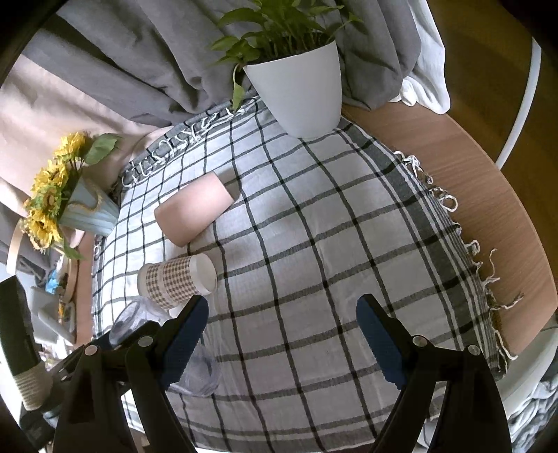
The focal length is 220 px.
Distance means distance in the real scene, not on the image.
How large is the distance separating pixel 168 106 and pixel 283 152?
0.299 metres

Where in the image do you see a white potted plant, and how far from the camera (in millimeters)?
(299, 91), 240 millimeters

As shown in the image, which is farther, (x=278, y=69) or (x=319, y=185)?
(x=319, y=185)

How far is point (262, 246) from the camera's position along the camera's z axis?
276mm

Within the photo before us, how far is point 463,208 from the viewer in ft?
0.681

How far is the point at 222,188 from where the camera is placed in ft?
0.927

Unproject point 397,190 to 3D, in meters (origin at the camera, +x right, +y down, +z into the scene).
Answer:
(0.149, -0.063, 0.245)

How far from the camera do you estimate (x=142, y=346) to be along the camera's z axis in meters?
0.064

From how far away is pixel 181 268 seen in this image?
23.6cm

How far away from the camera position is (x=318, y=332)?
21.2 cm

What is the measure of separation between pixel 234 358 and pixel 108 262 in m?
0.409

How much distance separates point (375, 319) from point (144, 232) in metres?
0.439

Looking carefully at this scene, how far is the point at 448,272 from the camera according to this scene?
0.186 metres

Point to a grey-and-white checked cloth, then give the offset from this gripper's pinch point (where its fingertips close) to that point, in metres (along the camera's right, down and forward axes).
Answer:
(314,261), offset (0.036, -0.010, 0.116)

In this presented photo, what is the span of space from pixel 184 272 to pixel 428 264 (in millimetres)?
281

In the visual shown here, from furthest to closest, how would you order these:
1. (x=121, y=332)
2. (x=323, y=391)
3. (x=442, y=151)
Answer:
(x=442, y=151) → (x=323, y=391) → (x=121, y=332)

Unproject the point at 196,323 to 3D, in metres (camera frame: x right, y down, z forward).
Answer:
(-0.042, 0.041, 0.094)

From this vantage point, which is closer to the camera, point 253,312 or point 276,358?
point 276,358

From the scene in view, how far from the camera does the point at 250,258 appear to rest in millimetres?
275

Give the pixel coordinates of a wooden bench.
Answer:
(470,194)

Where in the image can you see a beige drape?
[45,115]
